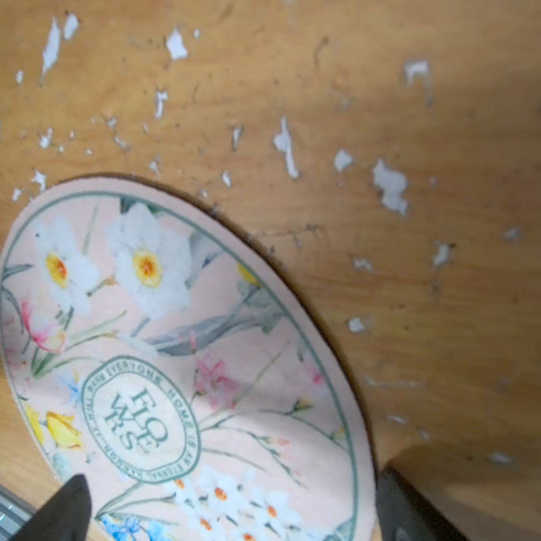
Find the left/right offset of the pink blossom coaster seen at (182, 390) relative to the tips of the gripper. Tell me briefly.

From here, 1.5 centimeters left.

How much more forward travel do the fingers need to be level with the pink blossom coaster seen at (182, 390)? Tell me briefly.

About 3.0 centimeters.

